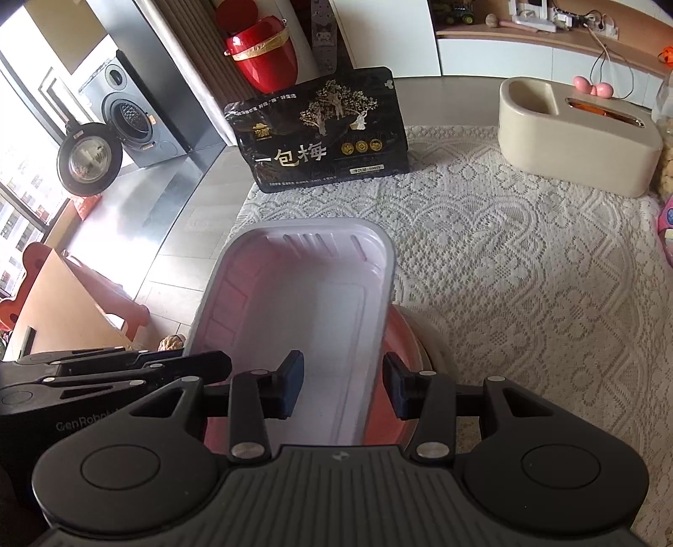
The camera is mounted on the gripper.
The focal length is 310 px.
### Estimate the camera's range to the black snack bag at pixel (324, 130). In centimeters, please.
The black snack bag at pixel (324, 130) sits about 37.6 cm away.

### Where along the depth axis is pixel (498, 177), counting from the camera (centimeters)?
Roughly 37.1 cm.

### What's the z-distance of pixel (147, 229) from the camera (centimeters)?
Estimated at 137.3 cm.

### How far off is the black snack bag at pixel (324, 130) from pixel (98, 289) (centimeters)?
Approximately 102.2 cm.

